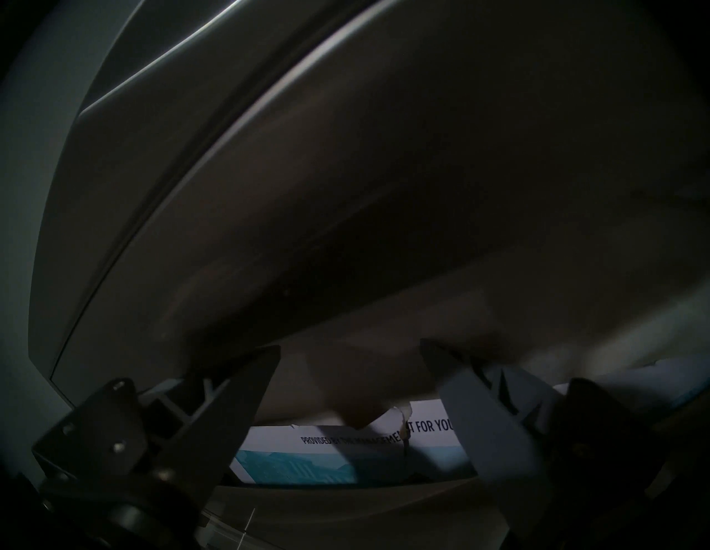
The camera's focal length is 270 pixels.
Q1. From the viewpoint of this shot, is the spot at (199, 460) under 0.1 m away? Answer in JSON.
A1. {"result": true}

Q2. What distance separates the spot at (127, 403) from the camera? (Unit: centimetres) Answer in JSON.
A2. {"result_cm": 5.4}

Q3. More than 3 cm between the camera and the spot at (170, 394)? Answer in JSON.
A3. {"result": true}

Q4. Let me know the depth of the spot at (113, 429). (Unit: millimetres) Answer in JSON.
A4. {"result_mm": 48}

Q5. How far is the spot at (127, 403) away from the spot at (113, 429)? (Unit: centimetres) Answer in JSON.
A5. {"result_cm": 0.8}

